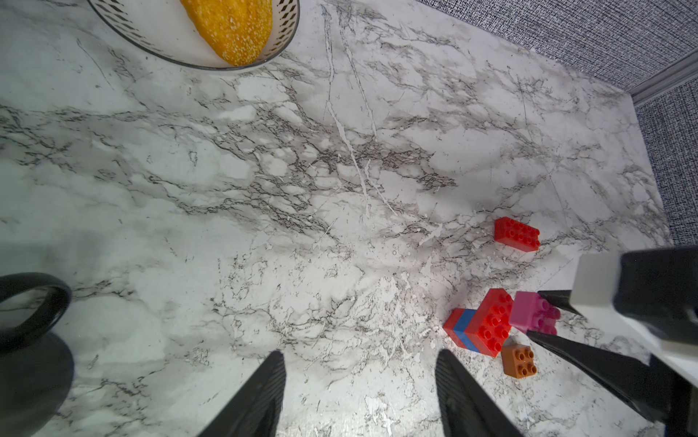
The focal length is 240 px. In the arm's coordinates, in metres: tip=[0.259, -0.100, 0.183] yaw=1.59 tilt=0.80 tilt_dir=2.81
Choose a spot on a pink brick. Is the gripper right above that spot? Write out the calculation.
Pink brick: pixel (534, 314)
Going straight down, the gripper lands at: (301, 320)
Gap right in the picture ≈ 0.173 m
Gap up in the picture ≈ 0.009 m
Picture right, in the arm's axes = (cos(yaw), sin(yaw)) = (cos(1.59), sin(1.59)) = (-0.019, 1.000)
Picture up, in the arm's axes = (-sin(yaw), cos(yaw)) = (-1.000, -0.019)
Move = gap right × picture right + gap up × picture up = 0.173 × (-0.019, 1.000) + 0.009 × (-1.000, -0.019) = (-0.012, 0.173) m
Target = tip + move = (0.259, -0.100) + (-0.012, 0.173) = (0.247, 0.073) m
Length of the move = √((-0.012)² + 0.173²) = 0.173 m
Lined up (within 0.02 m)? 0.173 ≥ 0.02, so no
